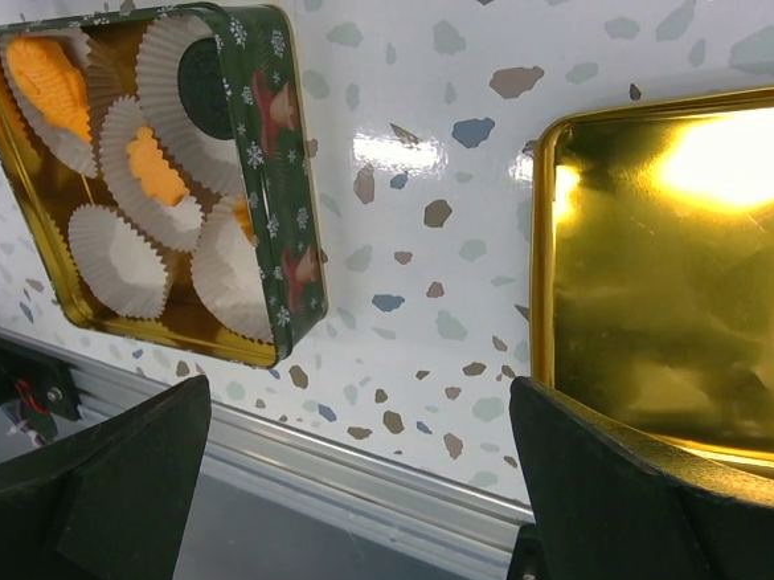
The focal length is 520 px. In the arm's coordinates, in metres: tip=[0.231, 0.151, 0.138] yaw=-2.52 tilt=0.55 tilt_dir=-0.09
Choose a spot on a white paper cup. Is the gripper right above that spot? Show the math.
White paper cup: pixel (122, 268)
Going straight down, the gripper lands at: (474, 239)
Error right in the image ≈ -0.222 m
Error up in the image ≈ -0.047 m
Image right, in the arm's axes = (cos(yaw), sin(yaw)) = (cos(-2.52), sin(-2.52)) = (-0.813, -0.582)
Image up, in the arm's axes = (-sin(yaw), cos(yaw)) = (0.582, -0.813)
Move = error right × image right + error up × image up = -0.222 × (-0.813, -0.582) + (-0.047) × (0.582, -0.813) = (0.153, 0.167) m
Target = tip + move = (0.231, 0.151) + (0.153, 0.167) = (0.384, 0.318) m
Length of the move = √(0.153² + 0.167²) = 0.226 m
Lined up (within 0.02 m)? 0.226 ≥ 0.02, so no
